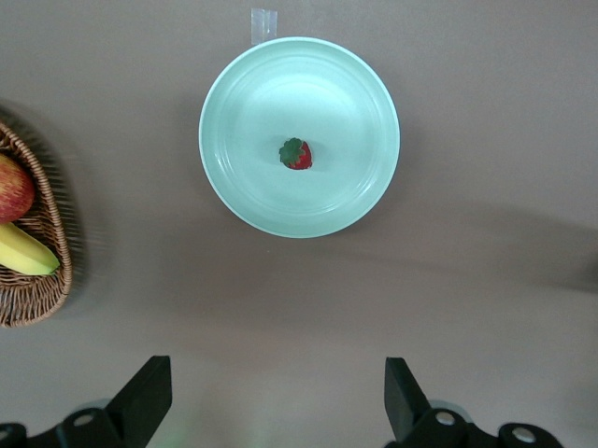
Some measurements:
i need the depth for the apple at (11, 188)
Roughly 13.7 inches.
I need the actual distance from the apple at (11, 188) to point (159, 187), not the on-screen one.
Roughly 5.3 inches.
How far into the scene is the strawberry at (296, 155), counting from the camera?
Roughly 14.0 inches.
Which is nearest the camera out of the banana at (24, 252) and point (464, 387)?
The banana at (24, 252).
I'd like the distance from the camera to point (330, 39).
Roughly 13.4 inches.
